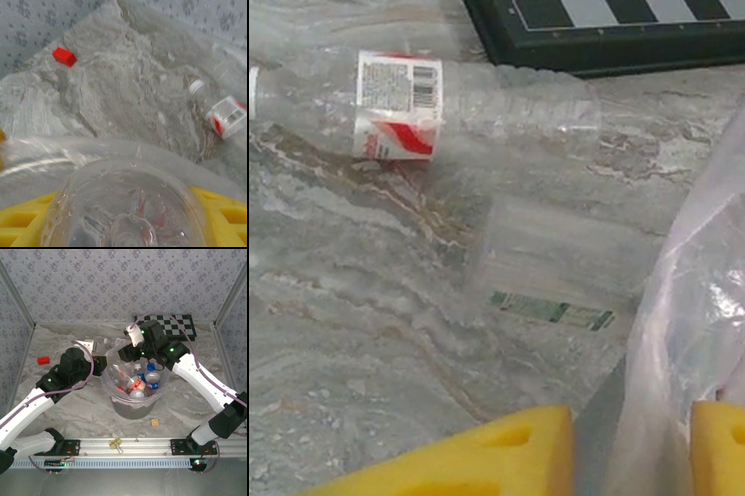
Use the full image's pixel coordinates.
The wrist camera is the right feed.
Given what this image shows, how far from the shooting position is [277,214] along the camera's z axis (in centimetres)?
41.8

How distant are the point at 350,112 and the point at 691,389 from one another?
1.119 feet

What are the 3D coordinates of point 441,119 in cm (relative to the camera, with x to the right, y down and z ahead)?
(-3.2, -7.8, 40.8)

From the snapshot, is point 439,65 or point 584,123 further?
point 584,123

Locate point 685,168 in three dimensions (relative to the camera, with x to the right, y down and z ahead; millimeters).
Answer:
(147, -62, 506)

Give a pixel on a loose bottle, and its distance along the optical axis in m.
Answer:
(405,99), 0.402 m

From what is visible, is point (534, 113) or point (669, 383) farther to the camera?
point (534, 113)

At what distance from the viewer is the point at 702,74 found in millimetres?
568

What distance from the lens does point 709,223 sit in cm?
10.7

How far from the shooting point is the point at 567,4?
0.51 meters

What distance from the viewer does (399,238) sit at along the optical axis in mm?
426

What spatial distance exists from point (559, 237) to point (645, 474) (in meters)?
0.32

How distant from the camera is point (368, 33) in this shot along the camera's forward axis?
19.86 inches

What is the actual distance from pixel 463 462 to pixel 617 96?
48.6 centimetres

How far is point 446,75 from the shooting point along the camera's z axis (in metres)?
0.41

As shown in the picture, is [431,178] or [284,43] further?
[284,43]

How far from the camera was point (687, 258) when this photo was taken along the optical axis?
103 mm

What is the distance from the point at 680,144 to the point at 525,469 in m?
0.48
